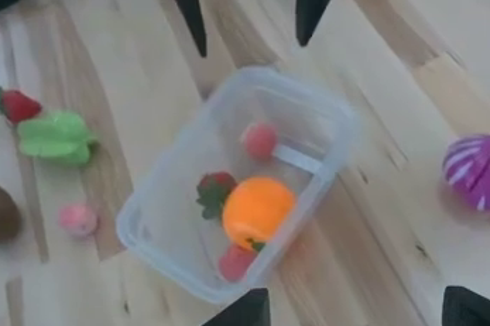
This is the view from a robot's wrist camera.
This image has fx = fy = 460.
In this image, the purple striped ball sits on the gripper's right.
The lateral correction needed for the strawberry at column 216, row 185 is to the left.
Looking down the gripper's axis, the fingertips are behind the purple striped ball by 20.2 centimeters.
Along the gripper's pointing direction, the strawberry at column 216, row 185 lies ahead of the fingertips by 25.7 centimeters.
